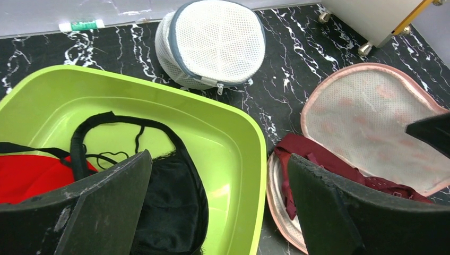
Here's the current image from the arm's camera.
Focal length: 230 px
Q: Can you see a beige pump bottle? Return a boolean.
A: false
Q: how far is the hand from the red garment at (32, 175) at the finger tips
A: 273 millimetres
